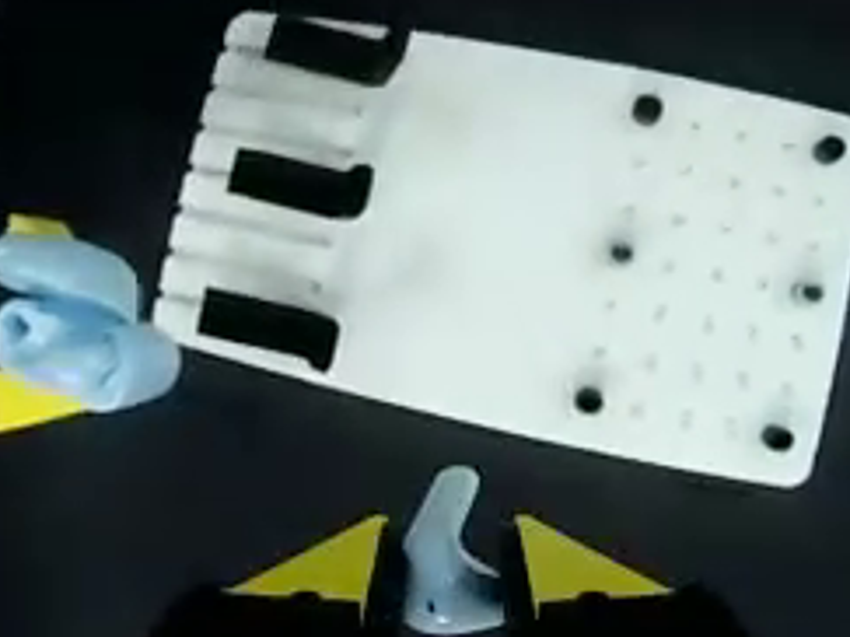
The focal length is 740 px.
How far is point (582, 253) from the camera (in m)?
0.298
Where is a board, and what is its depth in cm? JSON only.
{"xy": [564, 232], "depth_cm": 29.9}
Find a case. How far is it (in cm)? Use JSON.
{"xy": [78, 320], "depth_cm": 16.8}
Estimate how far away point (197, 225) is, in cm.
32.1
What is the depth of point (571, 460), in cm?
29.5
